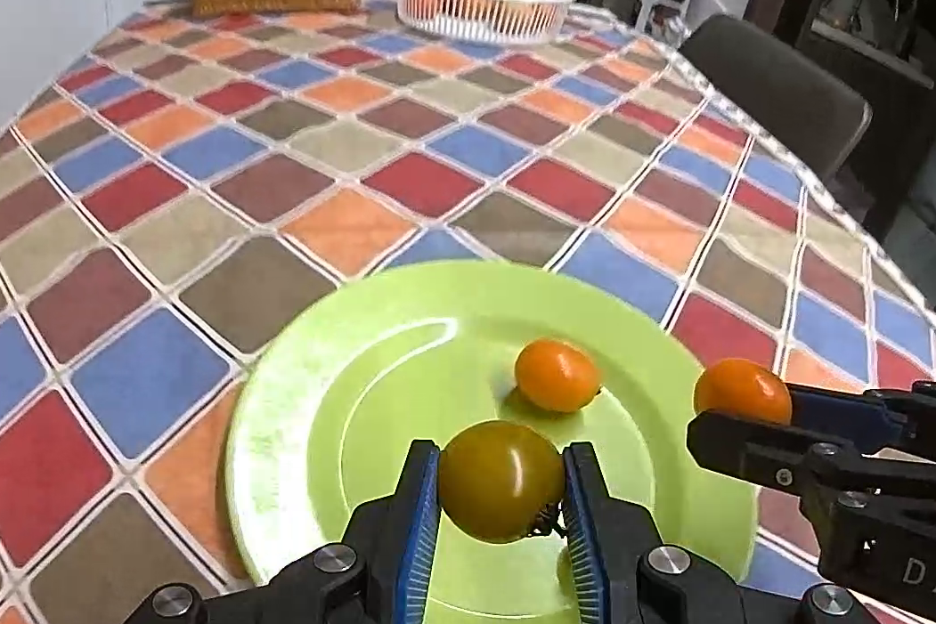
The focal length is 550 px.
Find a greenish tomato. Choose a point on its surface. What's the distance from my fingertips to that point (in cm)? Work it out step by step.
Where the fingertips would meet: pixel (499, 461), depth ≈ 13.1 cm
Greenish tomato: pixel (499, 470), depth ≈ 10.6 cm
Forward = object depth − fingertip depth = 10.6 − 13.1 = -2.5 cm
Right of the fingertips ≈ 0.0 cm
Down from the fingertips ≈ -0.5 cm
Straight-line distance = √(forward² + right² + down²) = √((-2.5)² + 0.0² + (-0.5)²) = 2.5 cm
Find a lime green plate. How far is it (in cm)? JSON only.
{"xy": [405, 353], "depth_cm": 25.0}
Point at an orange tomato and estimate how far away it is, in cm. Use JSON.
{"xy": [736, 386], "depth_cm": 15.6}
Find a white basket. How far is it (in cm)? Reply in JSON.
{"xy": [524, 16], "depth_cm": 64.9}
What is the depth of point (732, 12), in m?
1.60
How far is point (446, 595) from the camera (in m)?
0.18
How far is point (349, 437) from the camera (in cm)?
21.5
